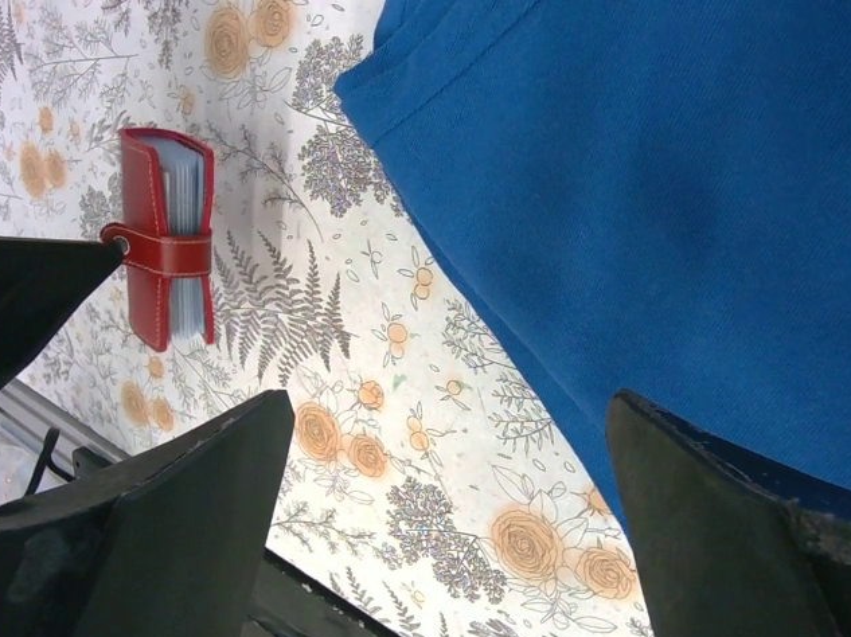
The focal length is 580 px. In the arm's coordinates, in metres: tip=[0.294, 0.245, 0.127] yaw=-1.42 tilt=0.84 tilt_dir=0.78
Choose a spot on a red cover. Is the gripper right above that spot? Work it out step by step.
Red cover: pixel (164, 256)
Spot straight below the gripper: (580, 329)
Error right in the picture ≈ -0.190 m
Error up in the picture ≈ 0.024 m
Picture right, in the arm's axes = (cos(yaw), sin(yaw)) = (cos(-1.42), sin(-1.42)) = (0.150, -0.989)
Picture up, in the arm's axes = (-sin(yaw), cos(yaw)) = (0.989, 0.150)
Move = error right × picture right + error up × picture up = -0.190 × (0.150, -0.989) + 0.024 × (0.989, 0.150) = (-0.005, 0.192) m
New position = tip + move = (0.294, 0.245) + (-0.005, 0.192) = (0.289, 0.437) m
Length of the move = √((-0.005)² + 0.192²) = 0.192 m
Lined up (within 0.02 m)? 0.192 ≥ 0.02, so no
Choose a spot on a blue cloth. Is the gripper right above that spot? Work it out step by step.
Blue cloth: pixel (702, 175)
Spot straight below the gripper: (580, 329)
Error right in the picture ≈ 0.040 m
Error up in the picture ≈ 0.057 m
Picture right, in the arm's axes = (cos(yaw), sin(yaw)) = (cos(-1.42), sin(-1.42)) = (0.150, -0.989)
Picture up, in the arm's axes = (-sin(yaw), cos(yaw)) = (0.989, 0.150)
Move = error right × picture right + error up × picture up = 0.040 × (0.150, -0.989) + 0.057 × (0.989, 0.150) = (0.062, -0.031) m
New position = tip + move = (0.294, 0.245) + (0.062, -0.031) = (0.356, 0.214) m
Length of the move = √(0.062² + (-0.031)²) = 0.069 m
Lined up (within 0.02 m)? 0.069 ≥ 0.02, so no
